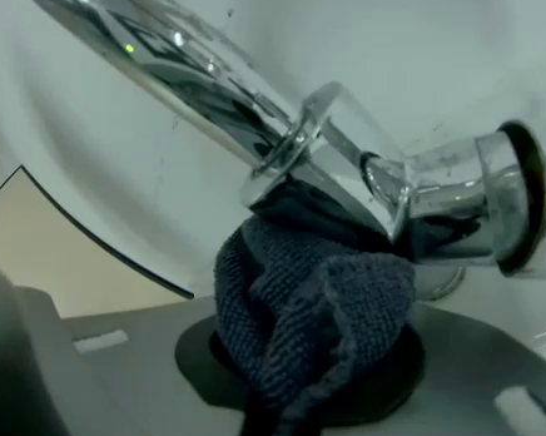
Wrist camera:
estimated 3D distance, pixel (x=164, y=168) to pixel (x=342, y=48): 18.8 centimeters
pixel (x=303, y=23) distance from pixel (x=375, y=104): 5.7 centimeters
measured distance pixel (x=430, y=85) to pixel (x=407, y=68): 1.6 centimeters
depth at pixel (x=375, y=104): 8.0 centimeters
farther item, pixel (x=342, y=48) vs pixel (x=216, y=223): pixel (x=216, y=223)
more remote of pixel (x=303, y=23) and pixel (x=164, y=168): pixel (x=164, y=168)
